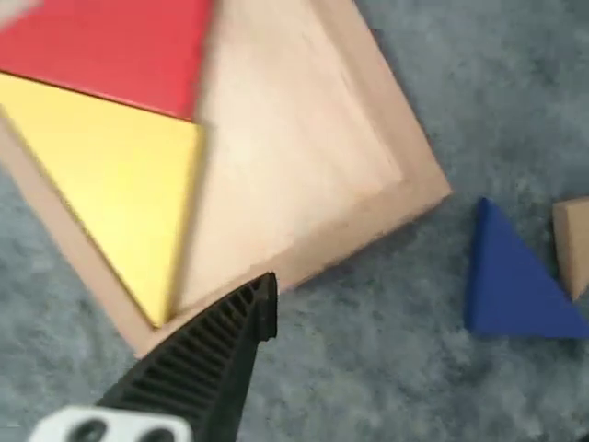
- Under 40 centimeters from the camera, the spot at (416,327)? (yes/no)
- Yes.
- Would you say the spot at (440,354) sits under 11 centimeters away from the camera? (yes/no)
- No.
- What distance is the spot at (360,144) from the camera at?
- 14.7 centimeters.
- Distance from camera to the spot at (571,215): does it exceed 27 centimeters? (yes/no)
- No.
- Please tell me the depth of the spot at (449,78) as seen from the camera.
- 14.9 centimeters.
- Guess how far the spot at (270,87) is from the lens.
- 14.6 centimeters.
